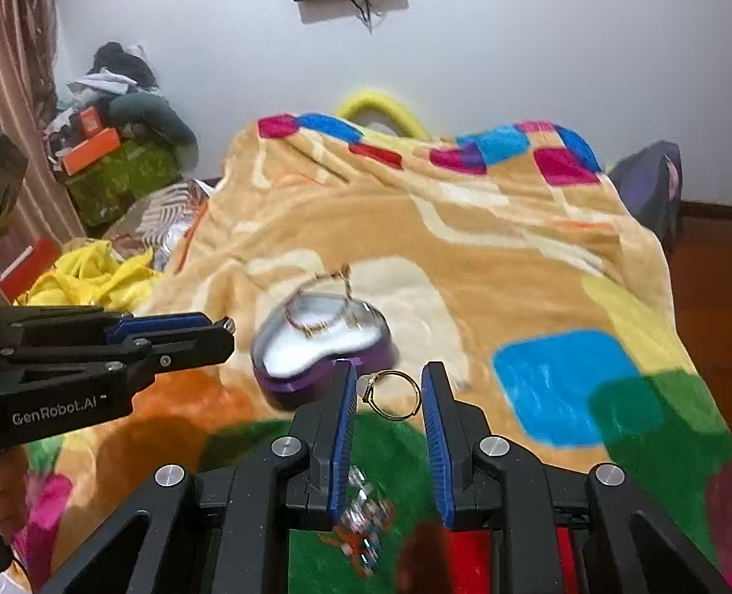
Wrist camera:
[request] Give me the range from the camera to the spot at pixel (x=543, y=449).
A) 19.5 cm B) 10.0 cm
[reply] A
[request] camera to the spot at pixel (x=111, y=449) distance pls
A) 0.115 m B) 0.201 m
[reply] B
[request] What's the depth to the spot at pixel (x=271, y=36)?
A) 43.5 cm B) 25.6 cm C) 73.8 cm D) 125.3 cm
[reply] D
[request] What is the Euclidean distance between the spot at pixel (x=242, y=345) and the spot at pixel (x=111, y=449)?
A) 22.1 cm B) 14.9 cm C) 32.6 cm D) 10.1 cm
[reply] B
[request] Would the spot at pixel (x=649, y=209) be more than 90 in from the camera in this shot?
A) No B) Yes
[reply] A
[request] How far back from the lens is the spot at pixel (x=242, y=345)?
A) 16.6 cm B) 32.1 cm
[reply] B
